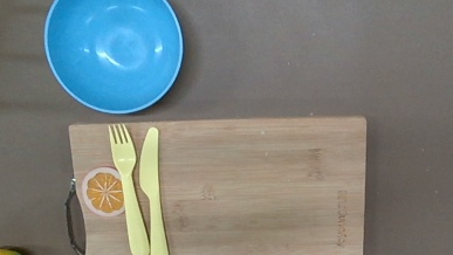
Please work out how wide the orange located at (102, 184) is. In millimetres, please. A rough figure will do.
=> Approx. 46 mm.
